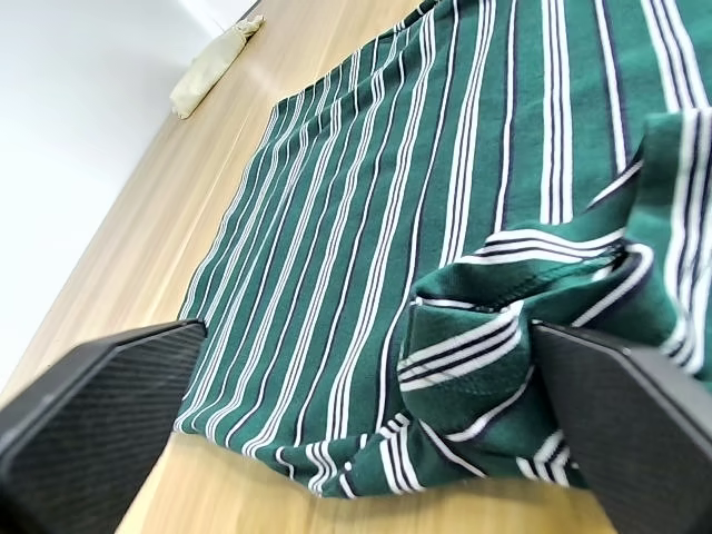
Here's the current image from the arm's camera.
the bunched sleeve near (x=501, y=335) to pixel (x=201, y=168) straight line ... 43.6 cm.
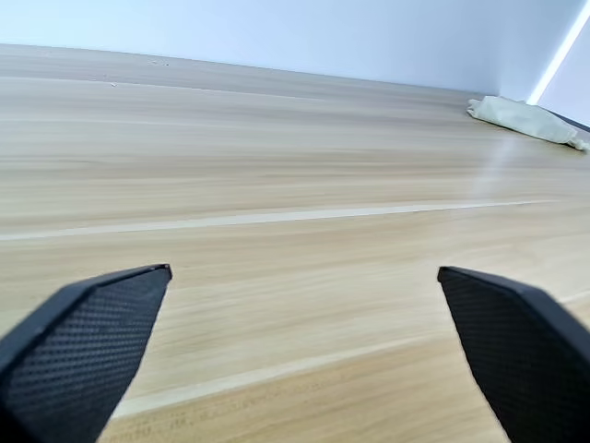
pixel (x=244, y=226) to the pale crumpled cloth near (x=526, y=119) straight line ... 61.2 cm.
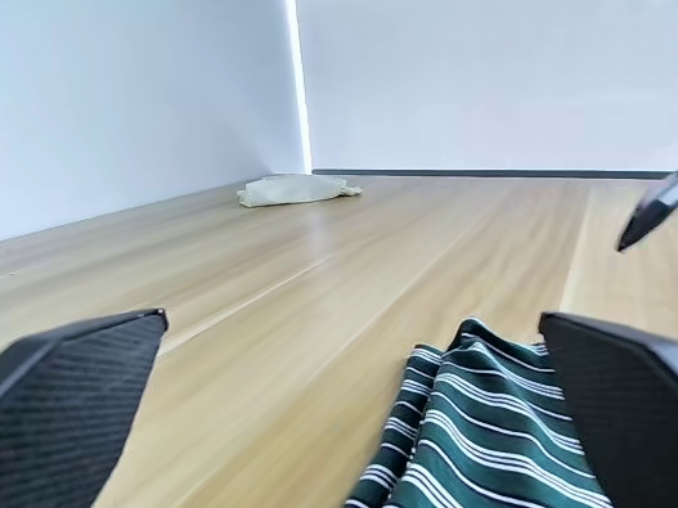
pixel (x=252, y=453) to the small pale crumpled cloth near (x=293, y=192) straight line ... 56.4 cm.
